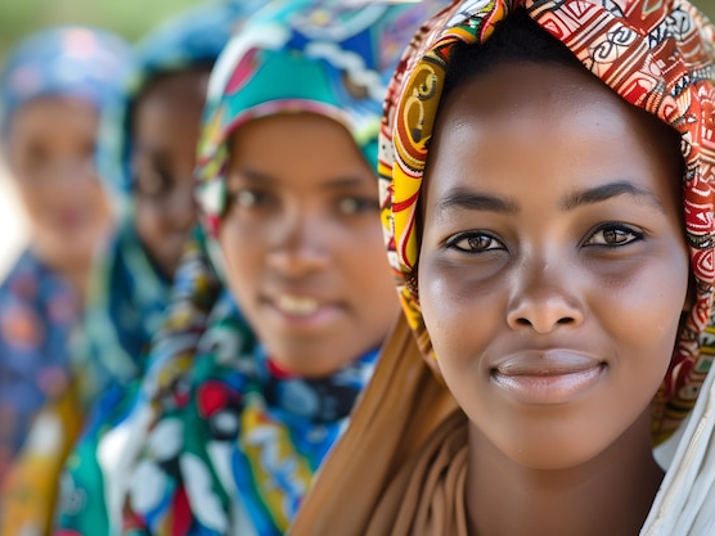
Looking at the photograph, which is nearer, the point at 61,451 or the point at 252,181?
the point at 252,181

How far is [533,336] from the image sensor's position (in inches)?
66.2

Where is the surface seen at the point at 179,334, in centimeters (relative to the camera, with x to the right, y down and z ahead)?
(-45, 17, 310)

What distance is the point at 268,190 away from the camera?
2660mm

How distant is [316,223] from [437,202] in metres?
0.79

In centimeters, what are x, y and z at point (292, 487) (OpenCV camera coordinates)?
(-14, 48, 266)

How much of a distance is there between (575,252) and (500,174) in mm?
151

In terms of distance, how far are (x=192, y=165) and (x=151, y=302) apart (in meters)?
0.50

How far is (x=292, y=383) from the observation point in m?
2.79

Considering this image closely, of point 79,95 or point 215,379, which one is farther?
point 79,95

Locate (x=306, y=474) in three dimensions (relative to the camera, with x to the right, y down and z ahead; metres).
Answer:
(-0.11, 0.45, 2.68)

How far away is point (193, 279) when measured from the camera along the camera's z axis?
10.6ft

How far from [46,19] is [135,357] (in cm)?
1030

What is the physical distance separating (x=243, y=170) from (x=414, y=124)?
93 centimetres

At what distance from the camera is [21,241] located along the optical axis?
34.4ft

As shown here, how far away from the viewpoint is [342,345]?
2678 mm

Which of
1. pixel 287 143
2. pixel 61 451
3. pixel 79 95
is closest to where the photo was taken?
pixel 287 143

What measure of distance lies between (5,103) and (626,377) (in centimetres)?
403

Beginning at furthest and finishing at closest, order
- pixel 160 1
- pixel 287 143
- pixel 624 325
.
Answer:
pixel 160 1, pixel 287 143, pixel 624 325

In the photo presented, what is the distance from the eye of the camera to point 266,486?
2676mm

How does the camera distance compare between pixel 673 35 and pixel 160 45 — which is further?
pixel 160 45

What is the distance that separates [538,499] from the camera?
6.16ft

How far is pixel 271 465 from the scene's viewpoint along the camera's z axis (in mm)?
2699
